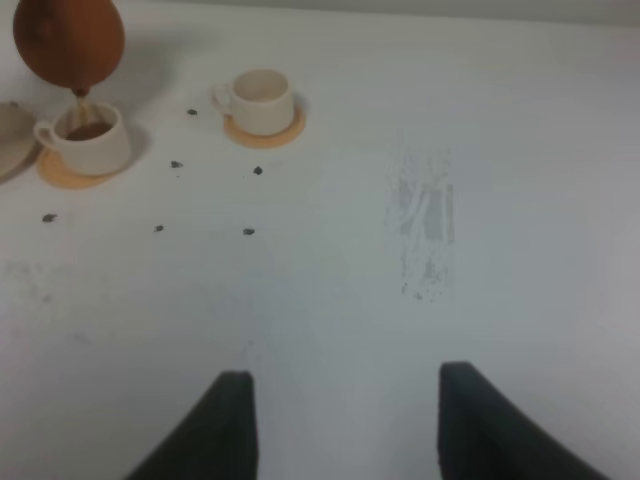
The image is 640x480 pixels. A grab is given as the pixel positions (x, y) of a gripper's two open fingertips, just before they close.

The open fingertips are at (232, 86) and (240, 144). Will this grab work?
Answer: Yes

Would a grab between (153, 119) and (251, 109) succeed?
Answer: No

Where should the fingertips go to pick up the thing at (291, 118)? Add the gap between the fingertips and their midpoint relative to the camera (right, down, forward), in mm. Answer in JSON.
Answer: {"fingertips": [[209, 116], [307, 110]], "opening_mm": 87, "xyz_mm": [-53, -117, 539]}

